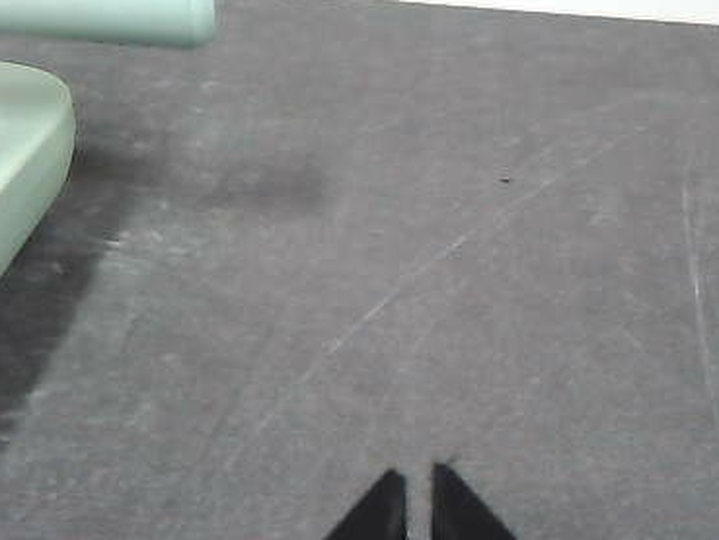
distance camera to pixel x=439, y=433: 29 centimetres
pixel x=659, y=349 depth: 34 centimetres
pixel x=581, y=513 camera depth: 27 centimetres
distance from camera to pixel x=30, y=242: 38 centimetres
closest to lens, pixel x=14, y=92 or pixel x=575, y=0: pixel x=14, y=92
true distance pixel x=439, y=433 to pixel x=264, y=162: 21 centimetres
